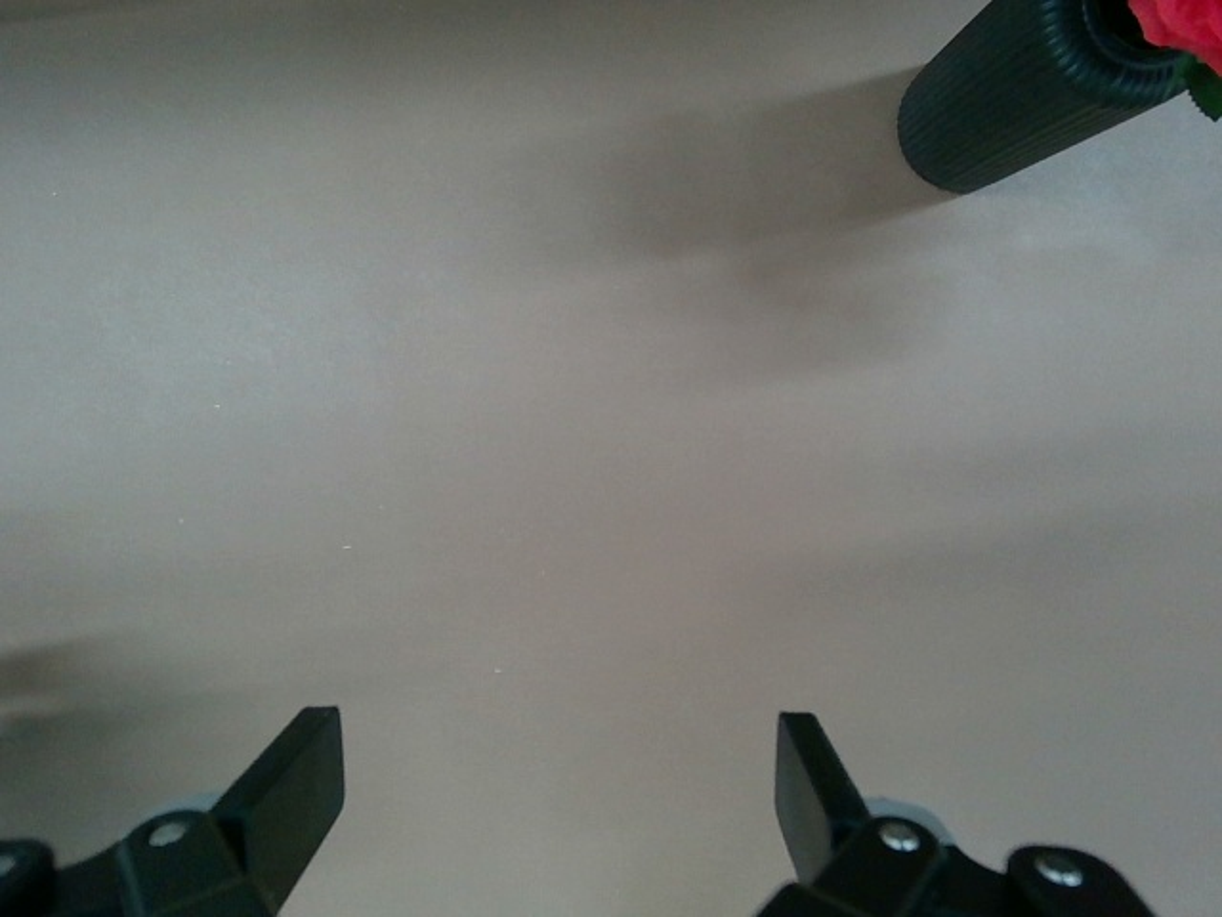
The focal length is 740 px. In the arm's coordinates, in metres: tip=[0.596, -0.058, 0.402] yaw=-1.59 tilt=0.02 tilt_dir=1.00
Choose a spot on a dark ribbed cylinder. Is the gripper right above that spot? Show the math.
Dark ribbed cylinder: pixel (1041, 75)
Going straight down, the gripper lands at: (605, 483)
Error right in the image: about 0.226 m
Error up in the image: about 0.227 m
Image right, in the arm's axes = (cos(yaw), sin(yaw)) = (cos(-1.59), sin(-1.59)) = (-0.019, -1.000)
Image up, in the arm's axes = (-sin(yaw), cos(yaw)) = (1.000, -0.019)
Move = error right * image right + error up * image up = 0.226 * (-0.019, -1.000) + 0.227 * (1.000, -0.019) = (0.223, -0.230) m
New position = tip + move = (0.596, -0.058) + (0.223, -0.230) = (0.819, -0.288) m
Length of the move = sqrt(0.223^2 + (-0.230)^2) = 0.320 m
Lined up (within 0.02 m)? 0.320 >= 0.02, so no
